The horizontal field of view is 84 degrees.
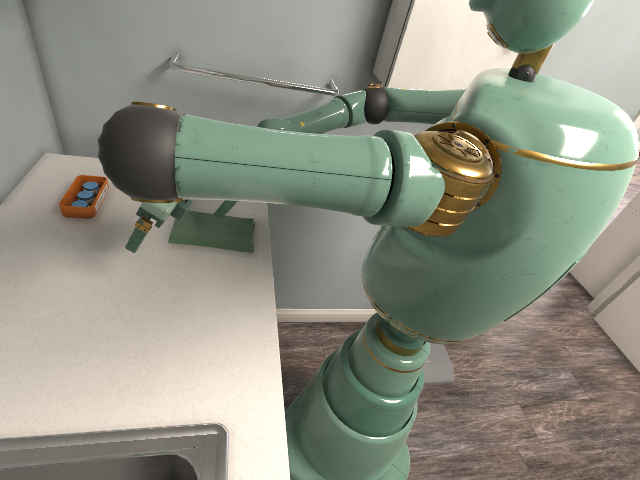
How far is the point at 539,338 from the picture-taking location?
2145mm

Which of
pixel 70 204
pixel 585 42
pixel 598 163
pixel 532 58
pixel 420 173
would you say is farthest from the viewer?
pixel 585 42

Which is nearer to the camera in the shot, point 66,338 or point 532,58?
point 532,58

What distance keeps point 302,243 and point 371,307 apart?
2.042ft

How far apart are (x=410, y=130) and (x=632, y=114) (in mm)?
886

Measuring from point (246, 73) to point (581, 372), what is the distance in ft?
7.543

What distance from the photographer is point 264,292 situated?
2.592 feet

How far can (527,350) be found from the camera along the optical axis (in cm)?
205.2

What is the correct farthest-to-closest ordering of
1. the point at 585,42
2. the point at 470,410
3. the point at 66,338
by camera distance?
the point at 470,410, the point at 585,42, the point at 66,338

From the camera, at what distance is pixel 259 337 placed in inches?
27.58

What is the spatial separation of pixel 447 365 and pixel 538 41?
1615 mm

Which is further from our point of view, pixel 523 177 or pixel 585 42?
pixel 585 42

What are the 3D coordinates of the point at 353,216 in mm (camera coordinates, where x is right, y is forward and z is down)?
(139, 1478, -97)

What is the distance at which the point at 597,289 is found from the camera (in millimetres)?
2510

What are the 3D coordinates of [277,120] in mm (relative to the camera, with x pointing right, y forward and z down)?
(-89, 747, -250)

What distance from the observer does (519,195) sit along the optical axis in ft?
1.437

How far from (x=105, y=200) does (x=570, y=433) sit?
7.119ft

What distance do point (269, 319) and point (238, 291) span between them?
98 mm

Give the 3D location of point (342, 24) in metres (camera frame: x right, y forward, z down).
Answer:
(0.064, 1.010, -0.609)

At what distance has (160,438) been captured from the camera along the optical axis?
53.2 cm

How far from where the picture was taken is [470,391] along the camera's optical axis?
176.7 centimetres

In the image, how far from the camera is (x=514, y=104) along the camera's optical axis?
433 mm
